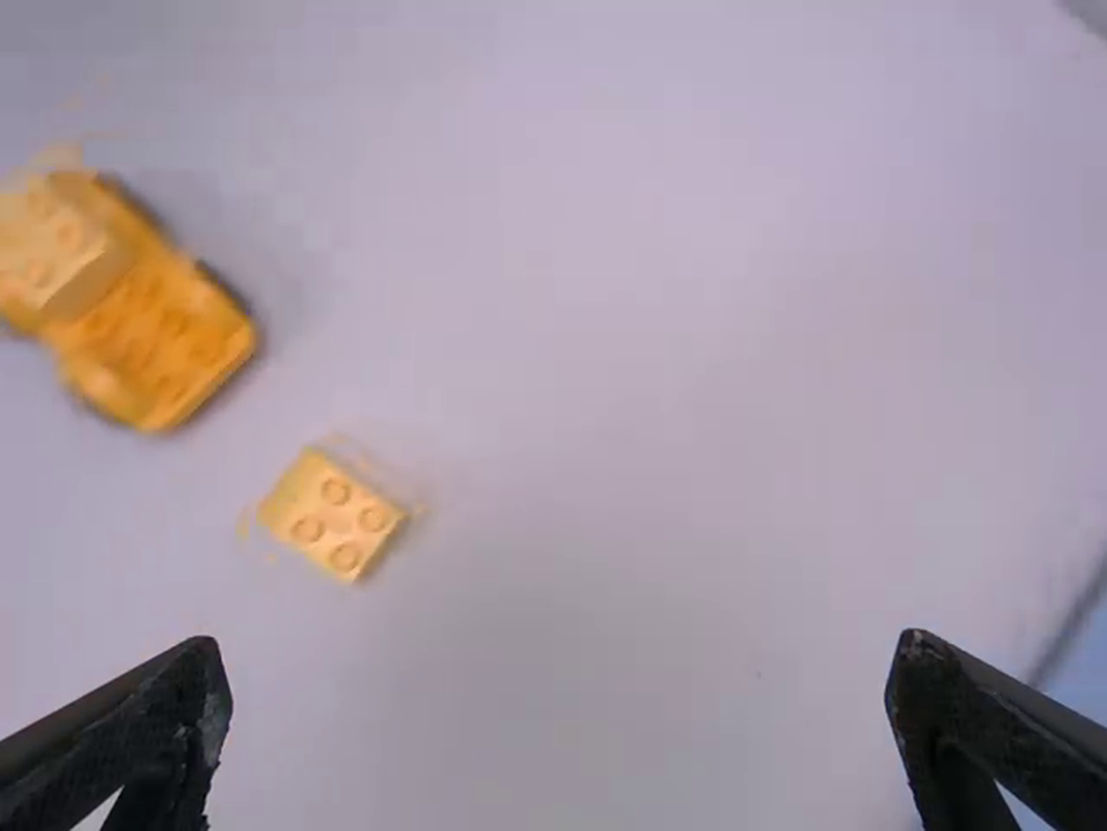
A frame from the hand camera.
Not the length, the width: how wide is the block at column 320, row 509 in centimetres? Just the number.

3.0

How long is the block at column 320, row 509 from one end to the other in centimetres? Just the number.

4.3

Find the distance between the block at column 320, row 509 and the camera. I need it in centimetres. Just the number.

23.1

